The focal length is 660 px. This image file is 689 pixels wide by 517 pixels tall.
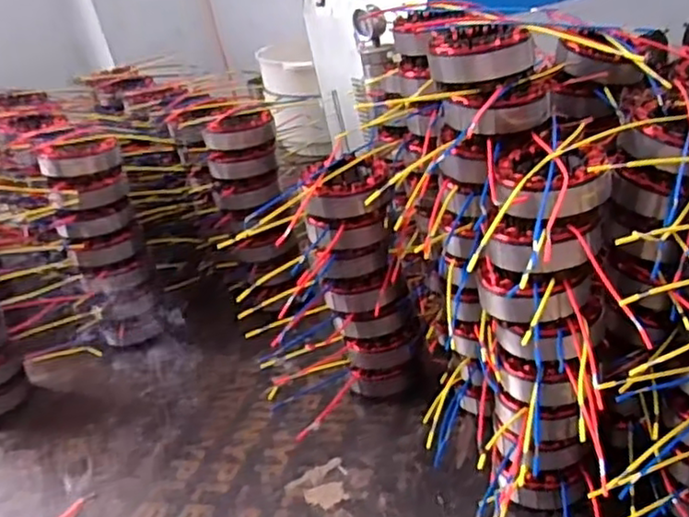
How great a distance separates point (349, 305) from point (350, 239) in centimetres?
7.1

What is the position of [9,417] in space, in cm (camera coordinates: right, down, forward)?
(-37.3, 18.0, 85.4)

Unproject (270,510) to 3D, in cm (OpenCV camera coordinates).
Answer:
(-6.3, 22.9, 64.0)

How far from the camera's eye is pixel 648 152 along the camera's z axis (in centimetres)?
48.2

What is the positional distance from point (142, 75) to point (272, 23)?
51.5cm

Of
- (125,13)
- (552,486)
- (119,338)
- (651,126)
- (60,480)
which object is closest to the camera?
(651,126)

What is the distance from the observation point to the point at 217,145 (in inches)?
32.94

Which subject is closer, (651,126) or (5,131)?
(651,126)

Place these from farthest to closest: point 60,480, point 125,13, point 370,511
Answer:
1. point 125,13
2. point 60,480
3. point 370,511

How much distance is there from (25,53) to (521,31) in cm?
189.3

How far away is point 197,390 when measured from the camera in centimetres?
82.4

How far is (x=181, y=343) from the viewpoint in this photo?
0.92 m

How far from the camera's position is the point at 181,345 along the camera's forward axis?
0.92 m

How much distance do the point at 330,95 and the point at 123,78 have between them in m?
0.33

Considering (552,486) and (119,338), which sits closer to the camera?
(552,486)

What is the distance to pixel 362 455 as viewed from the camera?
0.67 metres

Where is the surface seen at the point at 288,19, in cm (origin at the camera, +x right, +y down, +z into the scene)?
(-12.1, -55.7, 157.5)

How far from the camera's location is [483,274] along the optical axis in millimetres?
494

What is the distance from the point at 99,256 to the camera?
887mm

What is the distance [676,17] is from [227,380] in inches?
37.01

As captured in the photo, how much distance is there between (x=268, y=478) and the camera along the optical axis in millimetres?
676

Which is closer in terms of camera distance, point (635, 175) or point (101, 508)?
point (635, 175)

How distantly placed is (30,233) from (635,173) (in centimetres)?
70.1
